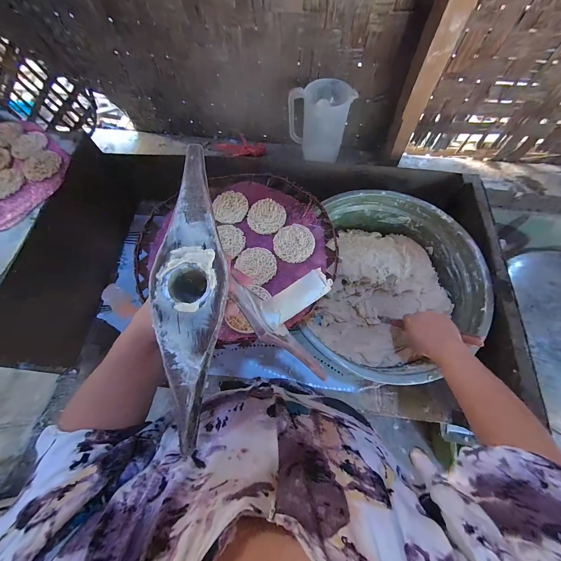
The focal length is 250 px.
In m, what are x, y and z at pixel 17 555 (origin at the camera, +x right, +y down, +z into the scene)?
(-0.172, 0.179, 0.162)

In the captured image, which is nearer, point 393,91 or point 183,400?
point 183,400

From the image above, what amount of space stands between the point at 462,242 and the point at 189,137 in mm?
816

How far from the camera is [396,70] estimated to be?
549 millimetres

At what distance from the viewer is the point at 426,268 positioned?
0.59m

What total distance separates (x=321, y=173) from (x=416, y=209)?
0.28 m

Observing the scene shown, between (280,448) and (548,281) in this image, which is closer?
(280,448)

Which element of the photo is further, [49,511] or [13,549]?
[49,511]

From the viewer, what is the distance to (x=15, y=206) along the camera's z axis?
0.51 metres

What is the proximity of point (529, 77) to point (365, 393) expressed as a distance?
2.575 feet

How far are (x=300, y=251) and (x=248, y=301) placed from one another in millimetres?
219

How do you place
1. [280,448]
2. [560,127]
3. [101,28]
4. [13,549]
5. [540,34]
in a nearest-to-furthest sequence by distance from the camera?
[13,549]
[280,448]
[540,34]
[101,28]
[560,127]

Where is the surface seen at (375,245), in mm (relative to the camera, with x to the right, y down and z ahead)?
(230, -83, 607)

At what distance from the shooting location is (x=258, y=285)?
46.3 centimetres

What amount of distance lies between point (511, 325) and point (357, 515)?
43.9 centimetres

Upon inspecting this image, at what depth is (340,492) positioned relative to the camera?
0.22 metres

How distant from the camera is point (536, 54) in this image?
50.9 cm

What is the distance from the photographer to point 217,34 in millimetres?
532

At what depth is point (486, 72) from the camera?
1.799 ft

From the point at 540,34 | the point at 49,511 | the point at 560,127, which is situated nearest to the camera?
the point at 49,511

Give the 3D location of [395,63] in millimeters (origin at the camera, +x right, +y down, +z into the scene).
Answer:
(246, -464, 538)

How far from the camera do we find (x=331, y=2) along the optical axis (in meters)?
0.47
